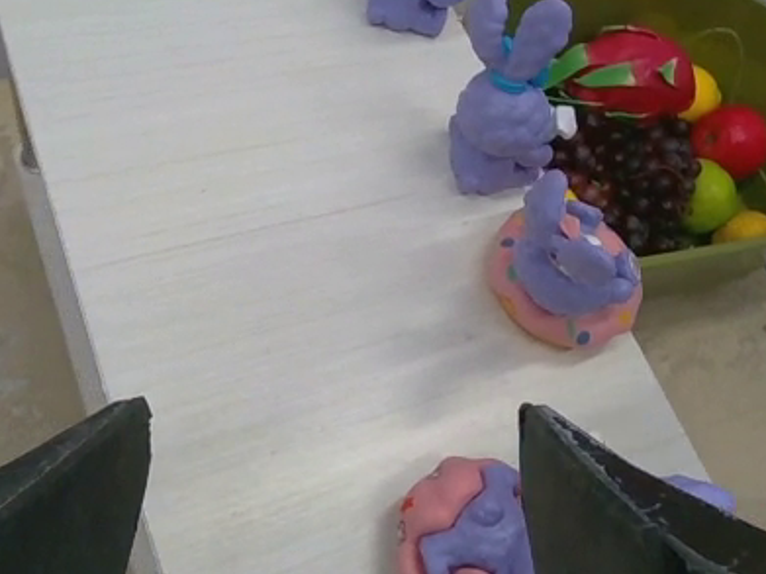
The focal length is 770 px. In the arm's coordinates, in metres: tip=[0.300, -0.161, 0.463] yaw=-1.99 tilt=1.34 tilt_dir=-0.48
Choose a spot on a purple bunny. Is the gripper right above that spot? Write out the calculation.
Purple bunny: at (502, 126)
Where the gripper would land: (257, 523)
Offset right in the image ≈ 0.073 m
Offset up in the image ≈ 0.136 m
Image right, in the arm's axes = (cos(yaw), sin(yaw)) = (cos(-1.99), sin(-1.99)) = (-0.407, -0.913)
Image up, in the arm's axes = (-sin(yaw), cos(yaw)) = (0.913, -0.407)
Move = offset right × image right + offset up × image up = 0.073 × (-0.407, -0.913) + 0.136 × (0.913, -0.407) = (0.094, -0.122) m
Goal = tip + move = (0.300, -0.161) + (0.094, -0.122) = (0.394, -0.283) m
Length of the move = √(0.094² + (-0.122)²) = 0.154 m
Lined up (within 0.02 m)? 0.154 ≥ 0.02, so no
